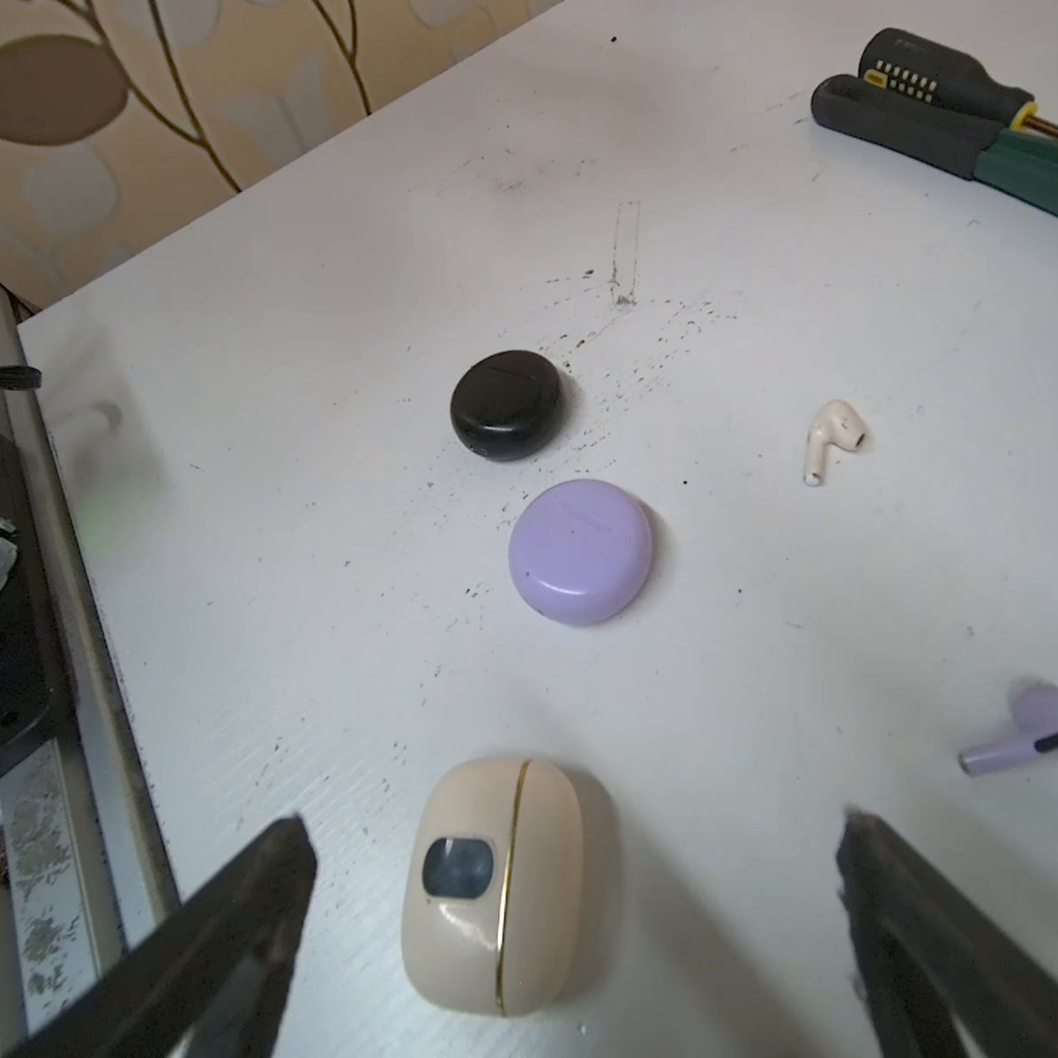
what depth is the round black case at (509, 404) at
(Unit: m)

0.241m, roughly.

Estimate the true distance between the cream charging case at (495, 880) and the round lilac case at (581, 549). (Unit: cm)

Around 9.1cm.

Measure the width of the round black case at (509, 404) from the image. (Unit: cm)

I'd say 4.8cm.

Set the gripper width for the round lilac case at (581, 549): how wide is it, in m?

I'd estimate 0.049m.

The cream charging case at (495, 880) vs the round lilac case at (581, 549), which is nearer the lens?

The cream charging case is nearer.

